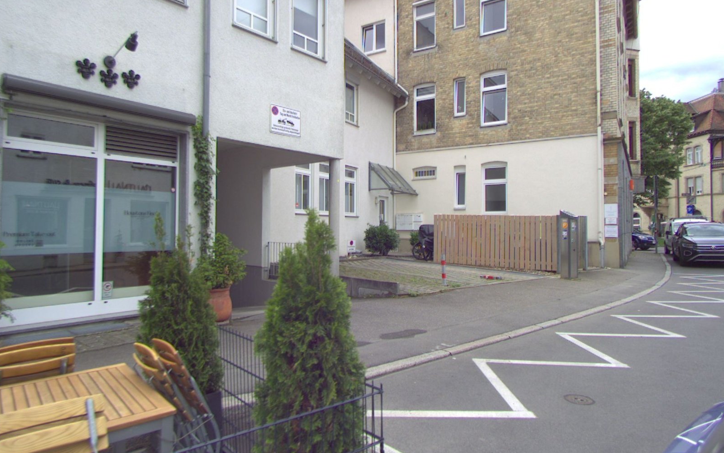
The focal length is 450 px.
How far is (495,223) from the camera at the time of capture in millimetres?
13739

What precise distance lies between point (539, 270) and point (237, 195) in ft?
27.9

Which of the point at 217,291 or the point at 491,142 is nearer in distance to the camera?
the point at 217,291

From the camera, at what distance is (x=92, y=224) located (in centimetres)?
610

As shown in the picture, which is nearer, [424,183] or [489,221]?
[489,221]

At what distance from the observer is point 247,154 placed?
38.4 ft

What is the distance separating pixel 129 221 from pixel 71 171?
1.58 meters

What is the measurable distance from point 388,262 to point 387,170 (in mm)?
4666

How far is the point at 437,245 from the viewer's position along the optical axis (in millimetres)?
14684

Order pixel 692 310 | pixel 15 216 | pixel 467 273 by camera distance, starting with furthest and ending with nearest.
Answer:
pixel 467 273 > pixel 692 310 > pixel 15 216

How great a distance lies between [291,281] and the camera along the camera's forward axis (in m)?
10.7

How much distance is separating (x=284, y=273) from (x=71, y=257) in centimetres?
500

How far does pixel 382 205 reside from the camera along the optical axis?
19185mm

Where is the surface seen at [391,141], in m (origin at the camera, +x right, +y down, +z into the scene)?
(1.24, -3.43, 18.98)

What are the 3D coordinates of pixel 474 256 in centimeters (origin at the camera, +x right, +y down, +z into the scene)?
(342, 86, 1408)

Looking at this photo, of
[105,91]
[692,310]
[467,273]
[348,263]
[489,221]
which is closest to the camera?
[105,91]

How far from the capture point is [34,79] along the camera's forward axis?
17.5 feet

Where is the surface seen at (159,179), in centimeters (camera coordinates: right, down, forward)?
(-339, -76, 729)

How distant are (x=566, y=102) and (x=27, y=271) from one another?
1616 centimetres

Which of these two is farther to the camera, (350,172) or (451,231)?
(350,172)

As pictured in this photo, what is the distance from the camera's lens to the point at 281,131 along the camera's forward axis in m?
8.47

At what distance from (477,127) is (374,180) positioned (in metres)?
4.38

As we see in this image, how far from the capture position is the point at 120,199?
21.3 feet
